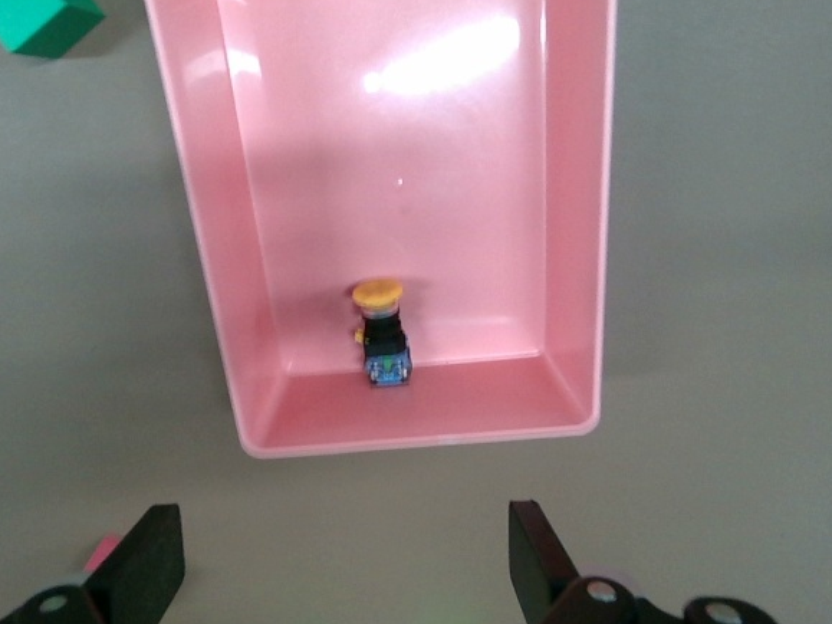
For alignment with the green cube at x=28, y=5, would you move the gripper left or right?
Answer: Going by the photo, left.
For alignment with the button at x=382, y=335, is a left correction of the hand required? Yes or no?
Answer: no
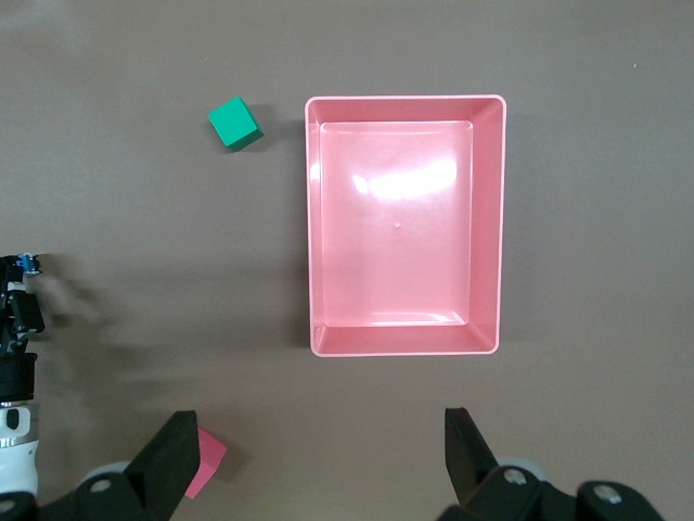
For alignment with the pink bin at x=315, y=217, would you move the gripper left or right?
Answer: Going by the photo, left.
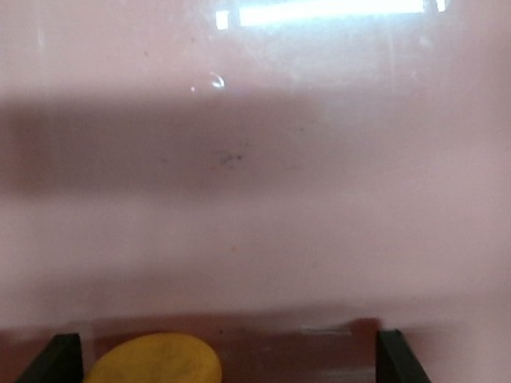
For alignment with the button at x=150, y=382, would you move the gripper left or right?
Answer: Going by the photo, left.
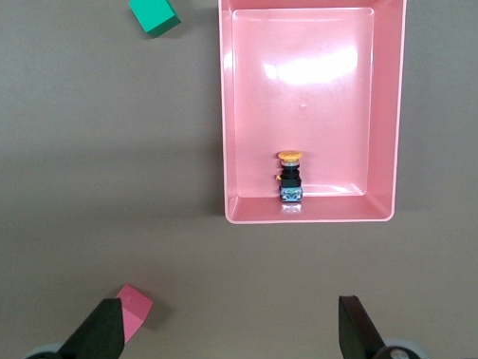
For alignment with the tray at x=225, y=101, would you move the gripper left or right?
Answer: Going by the photo, left.
